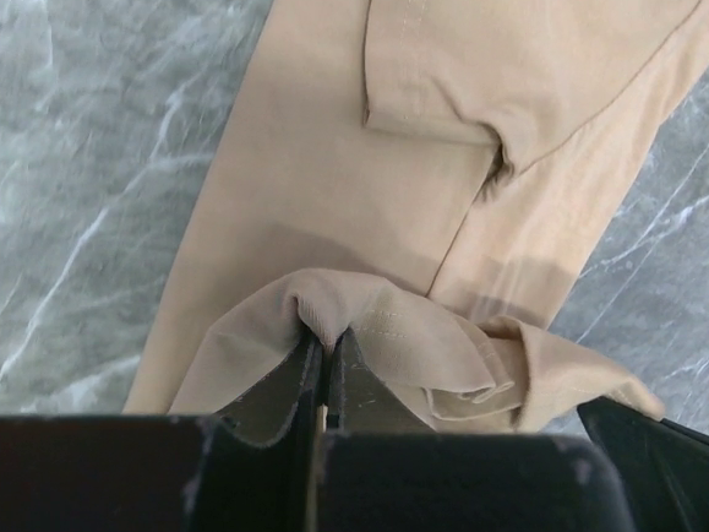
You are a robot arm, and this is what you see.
Any idea how far the point at 585,90 is from the tan t-shirt @ 366,215?
=> Approx. 12.2 centimetres.
Distance of the point at 161,63 relative to the point at 109,87?
=> Approx. 1.8 centimetres.
Tell me the distance from the viewpoint to the point at 203,221.
=> Approx. 18.0 centimetres.
